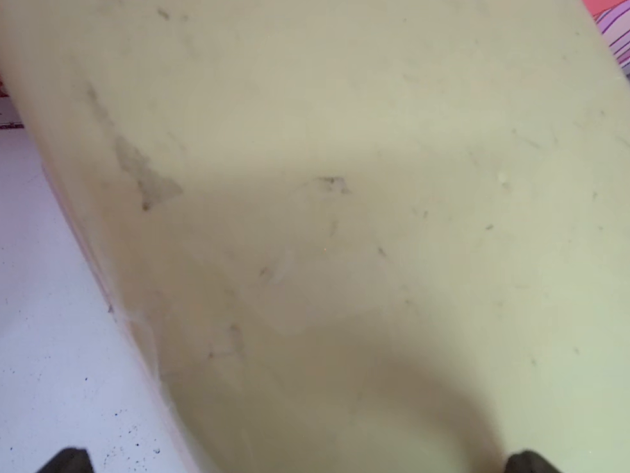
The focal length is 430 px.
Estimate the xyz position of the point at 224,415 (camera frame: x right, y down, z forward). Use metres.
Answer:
(-0.017, 0.032, 0.082)

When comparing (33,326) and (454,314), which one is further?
(33,326)

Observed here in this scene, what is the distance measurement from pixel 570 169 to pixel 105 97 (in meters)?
0.132

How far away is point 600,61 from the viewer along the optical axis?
15.6 centimetres

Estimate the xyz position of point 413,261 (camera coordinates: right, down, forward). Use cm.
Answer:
(2.4, 0.6, 10.5)

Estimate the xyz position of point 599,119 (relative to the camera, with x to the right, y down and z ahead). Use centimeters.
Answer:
(9.6, -3.7, 14.8)

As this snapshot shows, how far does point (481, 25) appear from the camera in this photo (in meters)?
0.136

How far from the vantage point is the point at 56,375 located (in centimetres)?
26.1

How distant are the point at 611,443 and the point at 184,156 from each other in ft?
0.417

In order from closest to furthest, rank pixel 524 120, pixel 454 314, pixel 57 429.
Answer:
pixel 454 314 → pixel 524 120 → pixel 57 429

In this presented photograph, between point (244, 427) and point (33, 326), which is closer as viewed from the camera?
point (244, 427)

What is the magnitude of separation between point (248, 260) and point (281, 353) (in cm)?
1.9

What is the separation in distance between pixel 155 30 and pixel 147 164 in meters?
0.031

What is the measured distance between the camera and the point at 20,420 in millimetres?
249

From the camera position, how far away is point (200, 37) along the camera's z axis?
3.94 inches

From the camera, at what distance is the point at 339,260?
0.098 meters

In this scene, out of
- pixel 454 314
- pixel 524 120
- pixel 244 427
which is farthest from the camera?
pixel 524 120

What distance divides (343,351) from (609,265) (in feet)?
0.303

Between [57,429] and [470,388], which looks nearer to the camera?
[470,388]

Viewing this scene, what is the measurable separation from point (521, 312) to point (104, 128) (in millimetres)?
108

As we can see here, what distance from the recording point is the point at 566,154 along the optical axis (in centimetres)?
13.6

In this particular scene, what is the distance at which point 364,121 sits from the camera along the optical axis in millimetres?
110

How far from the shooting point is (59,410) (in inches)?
10.12
